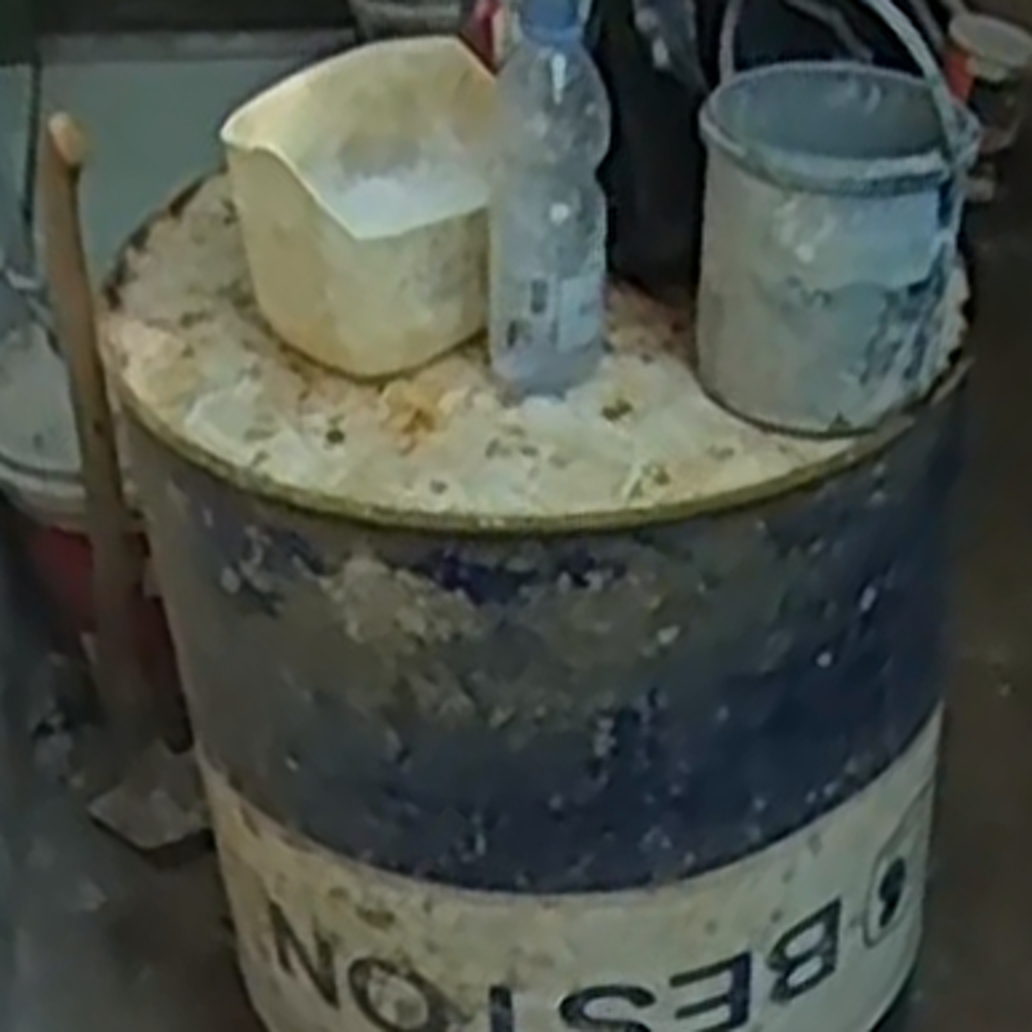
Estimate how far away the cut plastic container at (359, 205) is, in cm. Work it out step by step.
Edge pixels: (357, 45), (357, 378)
Physical size ≈ 20.5 cm
Size in pixels = 378 - 45 = 333 px
Focal length ≈ 1970 px
Distance from the camera = focal length * physical size / size in pixels = 1970 * 20.5 / 333 = 121.3 cm
